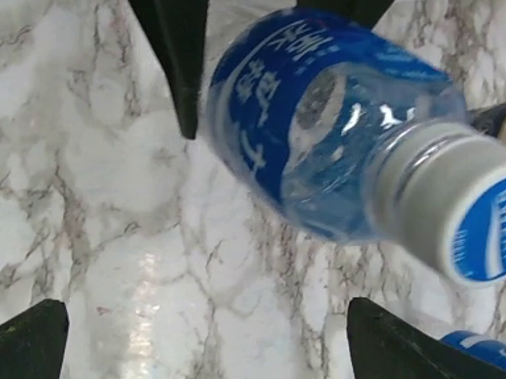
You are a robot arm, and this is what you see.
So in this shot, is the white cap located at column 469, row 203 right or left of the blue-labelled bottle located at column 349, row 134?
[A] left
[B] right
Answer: B
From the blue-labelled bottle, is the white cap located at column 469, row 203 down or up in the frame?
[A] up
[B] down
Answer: B
